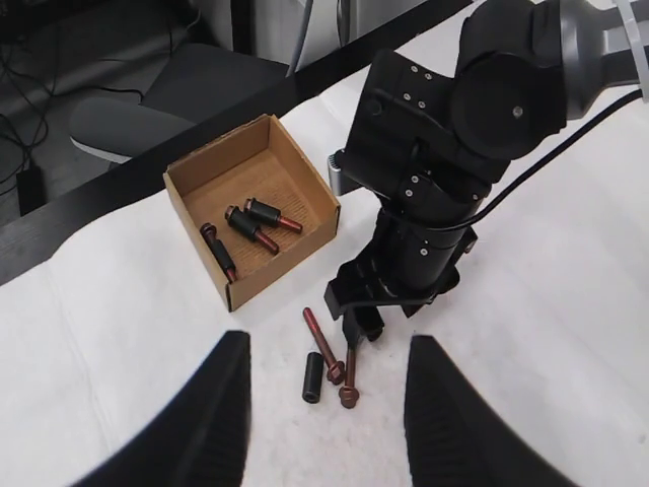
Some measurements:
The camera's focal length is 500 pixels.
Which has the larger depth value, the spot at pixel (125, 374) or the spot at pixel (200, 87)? The spot at pixel (200, 87) is deeper.
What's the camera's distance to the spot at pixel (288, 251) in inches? Roughly 19.2 in.
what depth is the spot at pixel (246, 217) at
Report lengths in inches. The camera is 21.1 in from the spot at pixel (246, 217).
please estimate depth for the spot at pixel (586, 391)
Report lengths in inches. The spot at pixel (586, 391) sits about 17.6 in away.
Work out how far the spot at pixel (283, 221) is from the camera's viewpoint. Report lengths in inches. 21.1 in from the camera.
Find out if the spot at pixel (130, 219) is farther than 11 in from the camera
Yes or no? Yes
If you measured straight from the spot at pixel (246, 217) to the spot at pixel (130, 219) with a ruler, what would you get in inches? About 5.2 in.
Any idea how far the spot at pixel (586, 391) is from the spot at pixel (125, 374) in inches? The distance is about 16.0 in.
